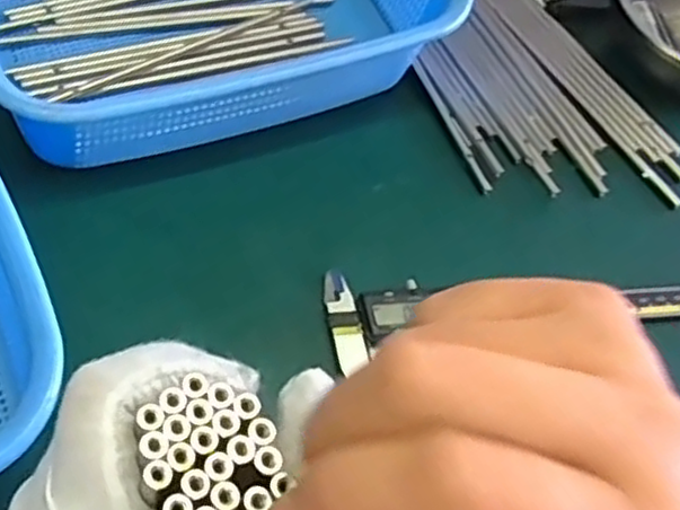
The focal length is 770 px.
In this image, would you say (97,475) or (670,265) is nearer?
(97,475)

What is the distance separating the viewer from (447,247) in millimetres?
456

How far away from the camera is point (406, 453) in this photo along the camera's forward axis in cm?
13.9

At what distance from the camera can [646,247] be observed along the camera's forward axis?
490 millimetres

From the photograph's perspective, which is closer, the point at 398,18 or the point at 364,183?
the point at 364,183

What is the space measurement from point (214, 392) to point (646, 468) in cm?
8.1

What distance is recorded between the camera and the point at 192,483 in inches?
6.32

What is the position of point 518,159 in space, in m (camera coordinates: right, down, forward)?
(0.103, -0.058, 0.491)

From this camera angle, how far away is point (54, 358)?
295mm

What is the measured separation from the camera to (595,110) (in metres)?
0.526

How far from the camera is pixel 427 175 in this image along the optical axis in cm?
47.9

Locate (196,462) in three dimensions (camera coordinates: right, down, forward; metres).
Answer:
(-0.030, 0.043, 0.162)

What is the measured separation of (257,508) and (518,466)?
0.054 meters

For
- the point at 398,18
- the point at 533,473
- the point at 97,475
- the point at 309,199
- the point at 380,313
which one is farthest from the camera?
the point at 398,18

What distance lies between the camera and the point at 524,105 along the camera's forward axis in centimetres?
51.5

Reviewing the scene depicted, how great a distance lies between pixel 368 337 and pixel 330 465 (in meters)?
0.258

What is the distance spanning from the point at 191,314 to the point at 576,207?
0.236m

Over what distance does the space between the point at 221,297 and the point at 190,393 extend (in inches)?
9.65

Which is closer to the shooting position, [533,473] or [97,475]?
[533,473]

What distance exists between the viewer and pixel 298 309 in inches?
16.42

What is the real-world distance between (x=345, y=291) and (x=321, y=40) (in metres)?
0.177

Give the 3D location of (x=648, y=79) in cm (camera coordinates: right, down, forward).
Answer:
(19.3, -11.4, 54.2)

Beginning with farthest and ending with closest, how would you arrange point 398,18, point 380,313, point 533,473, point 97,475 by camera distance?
point 398,18, point 380,313, point 97,475, point 533,473
